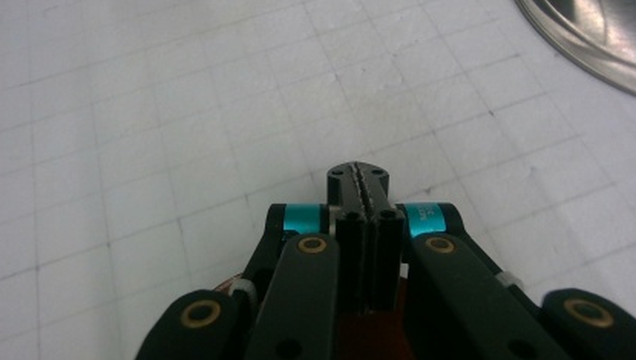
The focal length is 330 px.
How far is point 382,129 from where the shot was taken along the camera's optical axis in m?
0.122

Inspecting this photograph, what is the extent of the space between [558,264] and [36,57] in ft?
0.705

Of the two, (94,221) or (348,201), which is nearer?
(348,201)

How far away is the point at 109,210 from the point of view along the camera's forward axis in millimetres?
115

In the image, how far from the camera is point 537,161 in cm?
11.5

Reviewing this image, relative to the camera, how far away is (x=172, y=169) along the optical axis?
0.120m

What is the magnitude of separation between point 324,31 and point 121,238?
11.1 centimetres

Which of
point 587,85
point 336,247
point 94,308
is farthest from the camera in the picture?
point 587,85

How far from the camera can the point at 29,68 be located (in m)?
0.141

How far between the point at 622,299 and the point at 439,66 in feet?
0.318

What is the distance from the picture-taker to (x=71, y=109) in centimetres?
13.2

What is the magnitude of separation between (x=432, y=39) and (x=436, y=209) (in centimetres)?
9.3

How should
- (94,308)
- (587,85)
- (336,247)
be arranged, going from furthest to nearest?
1. (587,85)
2. (94,308)
3. (336,247)

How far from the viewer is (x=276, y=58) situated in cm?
13.7

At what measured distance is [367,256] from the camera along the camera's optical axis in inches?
2.85

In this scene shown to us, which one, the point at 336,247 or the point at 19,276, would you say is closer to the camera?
the point at 336,247

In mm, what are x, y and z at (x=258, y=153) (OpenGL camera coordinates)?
(-22, 9, -121)

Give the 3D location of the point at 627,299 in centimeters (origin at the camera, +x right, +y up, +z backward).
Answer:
(9.1, -3.5, -9.7)

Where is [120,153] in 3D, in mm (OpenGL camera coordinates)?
(-73, 10, -123)

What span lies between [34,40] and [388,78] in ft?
0.509

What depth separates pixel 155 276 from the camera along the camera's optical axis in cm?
10.6

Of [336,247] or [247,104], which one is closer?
[336,247]

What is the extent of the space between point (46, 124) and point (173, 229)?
0.072 metres
